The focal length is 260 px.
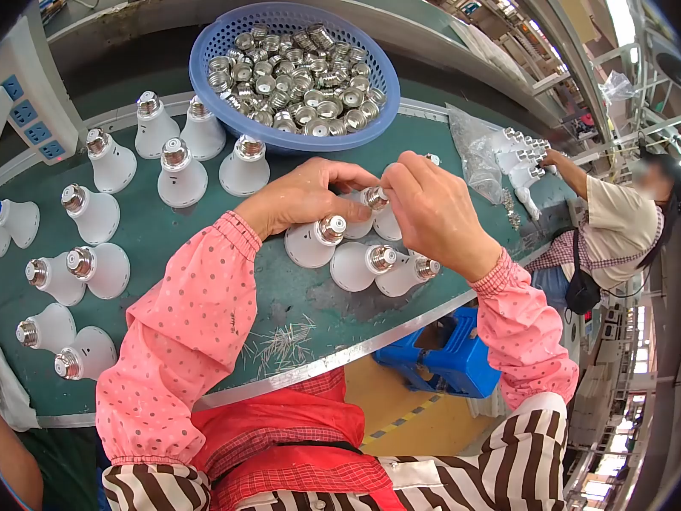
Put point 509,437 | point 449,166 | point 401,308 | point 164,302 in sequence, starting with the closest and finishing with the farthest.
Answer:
point 164,302 < point 509,437 < point 401,308 < point 449,166

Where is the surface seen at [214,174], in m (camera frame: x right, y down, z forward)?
(-0.158, -0.102, 0.291)

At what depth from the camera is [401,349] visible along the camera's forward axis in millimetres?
1029

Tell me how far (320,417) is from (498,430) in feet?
0.968

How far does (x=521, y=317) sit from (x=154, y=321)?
1.136 ft

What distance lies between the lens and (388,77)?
311 millimetres

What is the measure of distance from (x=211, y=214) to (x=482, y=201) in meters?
0.530

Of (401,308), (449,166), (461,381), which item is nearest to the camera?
(401,308)

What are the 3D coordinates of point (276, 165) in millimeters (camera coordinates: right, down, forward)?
(-83, -117, 319)

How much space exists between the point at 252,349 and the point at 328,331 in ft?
0.322

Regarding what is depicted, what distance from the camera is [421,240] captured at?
24.1cm

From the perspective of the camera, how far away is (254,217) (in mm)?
233

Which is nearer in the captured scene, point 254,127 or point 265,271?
point 254,127

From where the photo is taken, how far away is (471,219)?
22.7 centimetres

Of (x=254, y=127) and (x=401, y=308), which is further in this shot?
(x=401, y=308)

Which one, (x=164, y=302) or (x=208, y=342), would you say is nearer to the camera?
(x=164, y=302)

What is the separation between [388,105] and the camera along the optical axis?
305 millimetres

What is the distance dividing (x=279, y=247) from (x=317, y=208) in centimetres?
8.9

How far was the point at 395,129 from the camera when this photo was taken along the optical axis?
44.2 cm

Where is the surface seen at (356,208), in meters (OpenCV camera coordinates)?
(0.018, -0.052, 0.288)

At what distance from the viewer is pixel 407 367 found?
1.035 m

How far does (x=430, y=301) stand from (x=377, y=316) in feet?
0.338

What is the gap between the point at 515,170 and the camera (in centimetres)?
61.0
